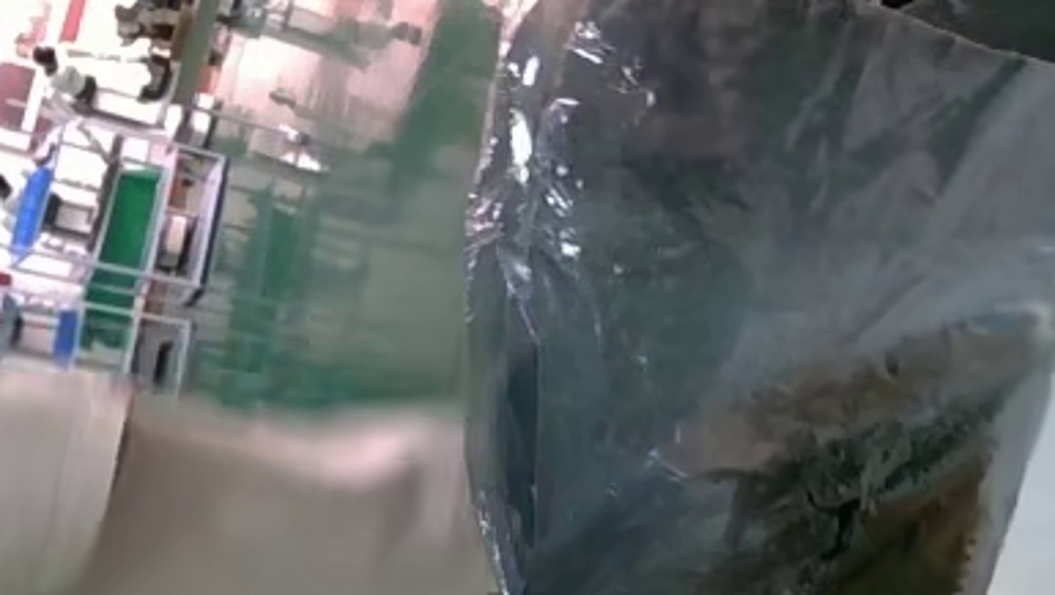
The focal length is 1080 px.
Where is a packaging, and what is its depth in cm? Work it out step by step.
Pixel: (787, 226)
Opposite edges: (470, 271), (1026, 457)
Size in pixels = √((1026 - 470)² + (457 - 271)²) = 586 px
Actual size ≈ 10.4 cm
Distance from the camera = focal length × actual size / size in pixels = 1080 × 10.4 / 586 = 19.2 cm
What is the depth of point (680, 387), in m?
0.169
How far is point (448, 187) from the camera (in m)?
3.334
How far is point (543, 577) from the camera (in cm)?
16.3
